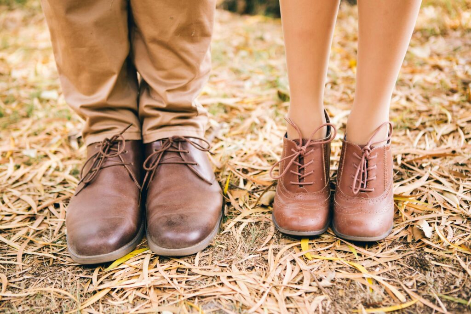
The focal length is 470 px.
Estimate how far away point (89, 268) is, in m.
0.641
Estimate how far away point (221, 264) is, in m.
0.633
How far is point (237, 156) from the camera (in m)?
0.863
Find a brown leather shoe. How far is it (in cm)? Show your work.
Position in the image: (106, 202)
Endpoints: (94, 263), (123, 131)
Apparent size = sqrt((123 - 94)^2 + (263 - 131)^2) = 135 px
True size: about 19.6 cm
Depth = focal length * true size / apparent size = 470 * 19.6 / 135 = 68.2 cm
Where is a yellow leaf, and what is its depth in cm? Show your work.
Position in the image: (347, 261)
Endpoints: (301, 244), (372, 280)
Apparent size = sqrt((372 - 301)^2 + (280 - 244)^2) = 80 px
True size: about 10.4 cm
Depth = focal length * true size / apparent size = 470 * 10.4 / 80 = 61.1 cm
